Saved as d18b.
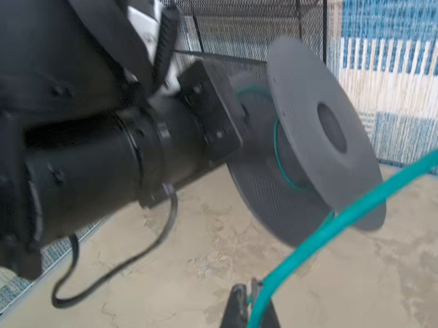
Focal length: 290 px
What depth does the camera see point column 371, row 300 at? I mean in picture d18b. 0.415 m.
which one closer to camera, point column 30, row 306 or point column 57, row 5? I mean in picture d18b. Point column 57, row 5.
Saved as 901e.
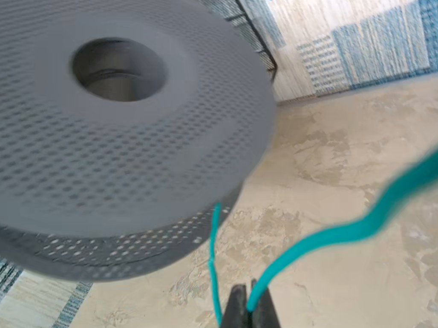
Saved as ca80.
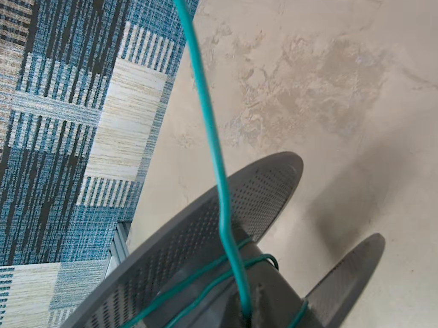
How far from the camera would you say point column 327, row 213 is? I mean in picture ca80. 0.263 m.
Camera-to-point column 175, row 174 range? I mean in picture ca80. 0.528 m.
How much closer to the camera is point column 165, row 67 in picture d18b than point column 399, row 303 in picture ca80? 0.065 m.
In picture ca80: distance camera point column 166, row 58 0.637 m.
